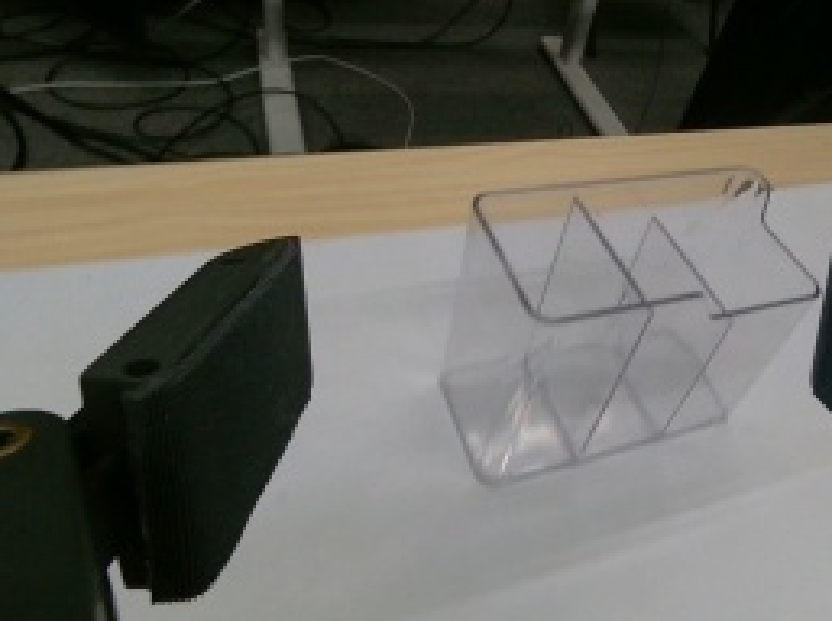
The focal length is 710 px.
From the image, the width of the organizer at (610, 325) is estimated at 5.7 inches.
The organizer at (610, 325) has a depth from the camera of 8.9 inches.
